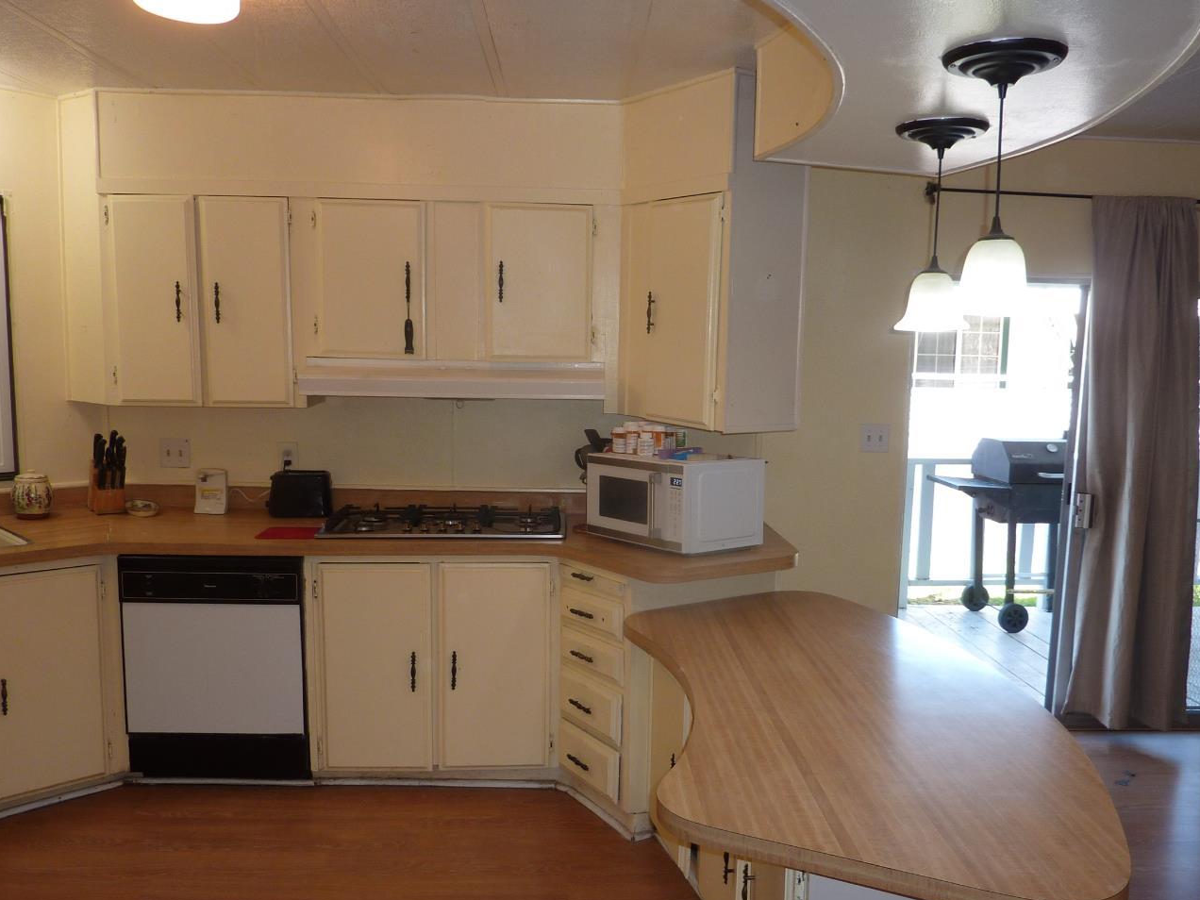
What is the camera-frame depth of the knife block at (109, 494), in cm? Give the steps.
Edges: (97, 473), (98, 515)
Actual size parallel to the image plane: about 16.5 cm
Size in pixels = sqrt((98 - 97)^2 + (515 - 473)^2) = 42 px
Focal length: about 1020 px
Distance from the camera = focal length * actual size / size in pixels = 1020 * 16.5 / 42 = 400.7 cm
